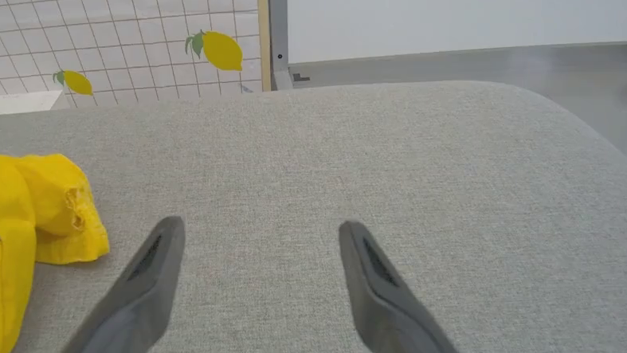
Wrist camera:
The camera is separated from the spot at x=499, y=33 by 1134 mm.
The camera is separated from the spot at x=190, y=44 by 807 mm.
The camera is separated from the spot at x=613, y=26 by 1179 mm.
